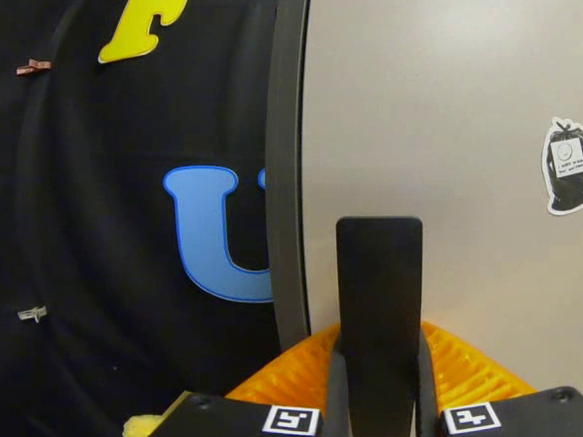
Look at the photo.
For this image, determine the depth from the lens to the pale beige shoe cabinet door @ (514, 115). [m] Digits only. 0.118
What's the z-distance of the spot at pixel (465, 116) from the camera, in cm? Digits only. 12.3
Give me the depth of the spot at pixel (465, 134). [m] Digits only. 0.124
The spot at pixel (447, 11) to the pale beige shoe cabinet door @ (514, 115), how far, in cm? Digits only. 7.5
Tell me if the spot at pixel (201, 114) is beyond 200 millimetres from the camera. Yes
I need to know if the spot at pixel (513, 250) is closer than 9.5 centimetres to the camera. No
